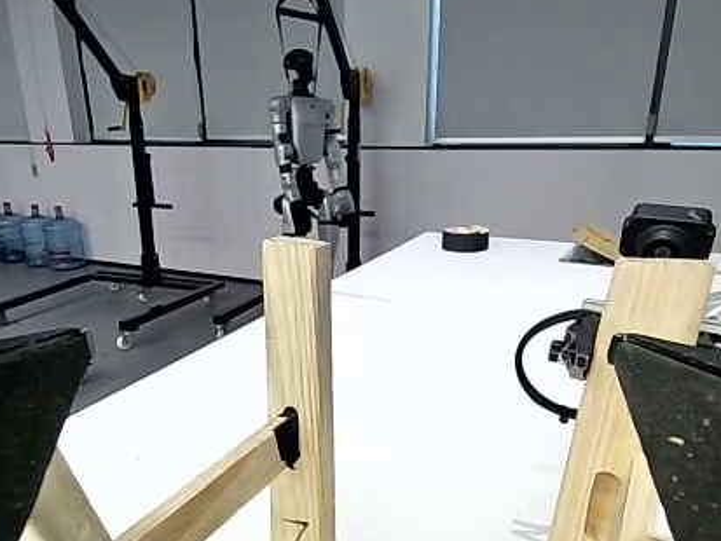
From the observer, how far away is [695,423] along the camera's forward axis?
0.072 meters

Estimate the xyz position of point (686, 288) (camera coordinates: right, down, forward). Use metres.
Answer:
(0.107, 0.006, 0.174)

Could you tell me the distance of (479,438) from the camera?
0.471m

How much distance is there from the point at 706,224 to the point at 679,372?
0.708 ft

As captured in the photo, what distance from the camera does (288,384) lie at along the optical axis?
0.263 m

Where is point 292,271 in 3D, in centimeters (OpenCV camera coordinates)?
(-3.2, 0.1, 25.0)

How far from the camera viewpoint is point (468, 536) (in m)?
0.354

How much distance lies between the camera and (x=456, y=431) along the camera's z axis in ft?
1.572

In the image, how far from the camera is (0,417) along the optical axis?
0.239ft

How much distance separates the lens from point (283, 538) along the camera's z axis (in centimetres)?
27.8

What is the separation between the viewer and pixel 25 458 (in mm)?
78

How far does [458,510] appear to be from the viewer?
0.380 m

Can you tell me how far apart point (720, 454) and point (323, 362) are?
20.3cm

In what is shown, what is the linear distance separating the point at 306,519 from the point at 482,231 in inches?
37.83

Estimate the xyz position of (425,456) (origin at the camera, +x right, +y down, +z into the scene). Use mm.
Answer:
(55, 159, 442)
